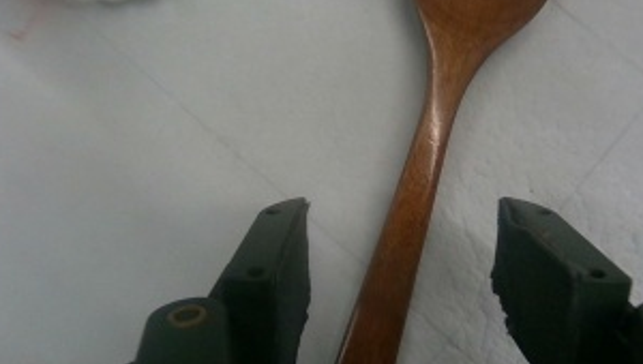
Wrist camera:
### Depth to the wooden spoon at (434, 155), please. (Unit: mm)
122 mm.

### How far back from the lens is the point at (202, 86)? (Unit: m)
About 0.137 m from the camera.

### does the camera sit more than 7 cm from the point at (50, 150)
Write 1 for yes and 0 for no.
1

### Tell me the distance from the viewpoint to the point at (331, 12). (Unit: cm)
Close to 13.7 cm.

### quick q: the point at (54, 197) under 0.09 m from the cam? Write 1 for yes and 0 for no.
0

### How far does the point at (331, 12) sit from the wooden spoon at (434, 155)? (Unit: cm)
About 5.2 cm.

